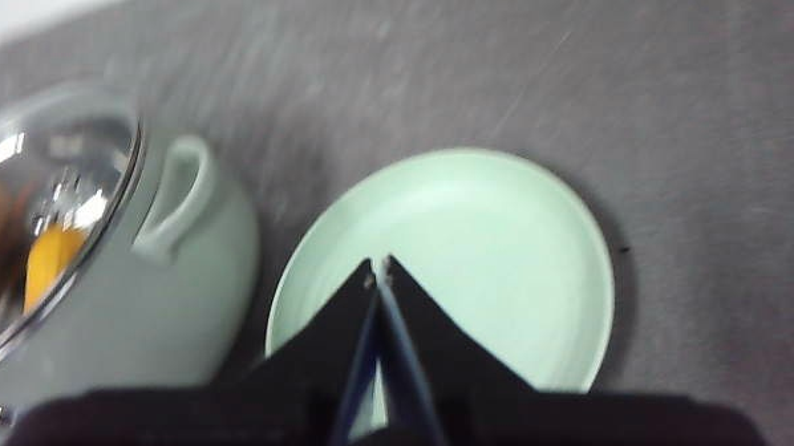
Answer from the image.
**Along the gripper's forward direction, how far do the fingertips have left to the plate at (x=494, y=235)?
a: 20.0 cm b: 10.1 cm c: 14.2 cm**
a

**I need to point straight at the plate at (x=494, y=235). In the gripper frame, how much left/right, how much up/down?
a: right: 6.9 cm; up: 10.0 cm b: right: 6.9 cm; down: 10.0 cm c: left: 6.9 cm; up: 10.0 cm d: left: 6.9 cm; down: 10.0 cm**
b

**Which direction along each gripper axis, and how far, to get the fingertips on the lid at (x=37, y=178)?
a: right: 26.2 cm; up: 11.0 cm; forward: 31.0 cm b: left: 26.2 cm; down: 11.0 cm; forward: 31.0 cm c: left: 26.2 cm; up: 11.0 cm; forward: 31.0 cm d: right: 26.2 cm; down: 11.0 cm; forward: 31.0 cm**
b

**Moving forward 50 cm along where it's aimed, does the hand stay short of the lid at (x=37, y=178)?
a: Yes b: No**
b

